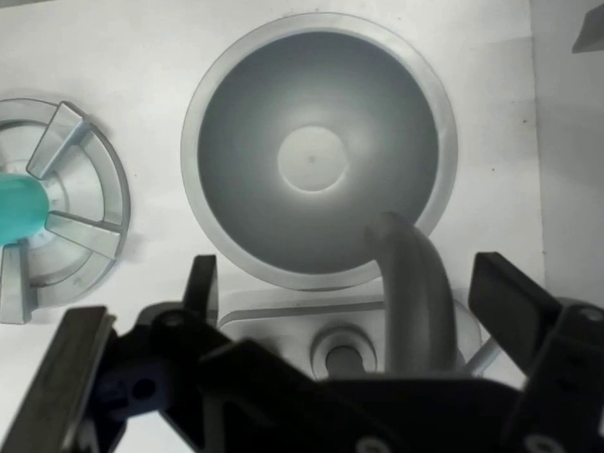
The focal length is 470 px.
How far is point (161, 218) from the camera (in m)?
0.295
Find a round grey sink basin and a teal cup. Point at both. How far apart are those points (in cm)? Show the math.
Round grey sink basin: at (317, 247), depth ≈ 29.2 cm
Teal cup: at (13, 206), depth ≈ 24.8 cm
Gap across the image ≈ 16.7 cm
Depth gap = 29.2 − 24.8 = 4.4 cm
Distance = √(gap across the image² + depth gap²) = √(16.7² + 4.4²) = 17.3 cm
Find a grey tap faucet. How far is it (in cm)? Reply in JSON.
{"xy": [416, 292], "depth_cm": 12.8}
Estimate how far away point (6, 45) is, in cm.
29.5
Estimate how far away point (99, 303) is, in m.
0.304
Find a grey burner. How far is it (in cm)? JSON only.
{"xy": [115, 184], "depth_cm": 28.5}
